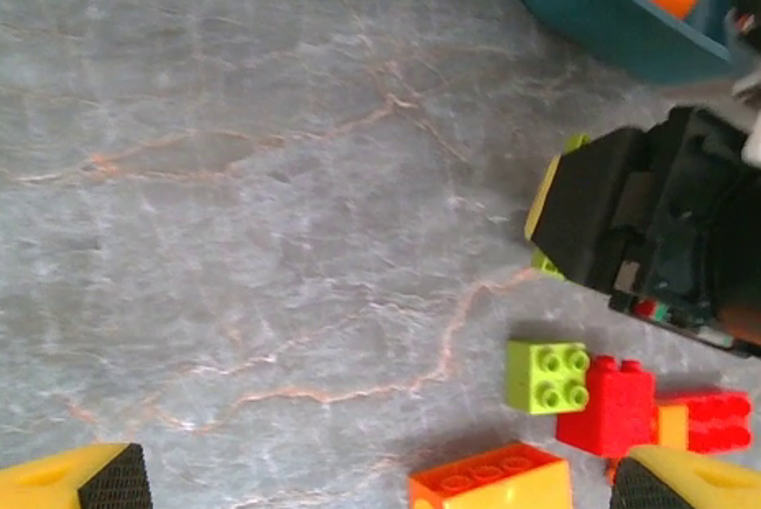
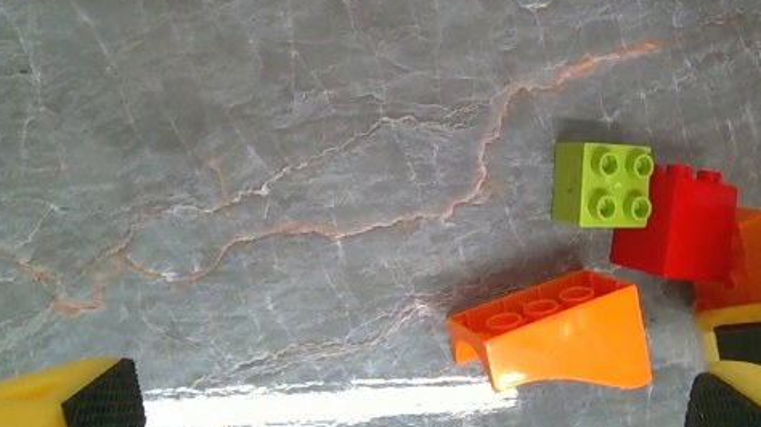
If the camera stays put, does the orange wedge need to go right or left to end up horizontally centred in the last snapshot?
Left
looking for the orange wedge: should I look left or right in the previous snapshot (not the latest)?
Right
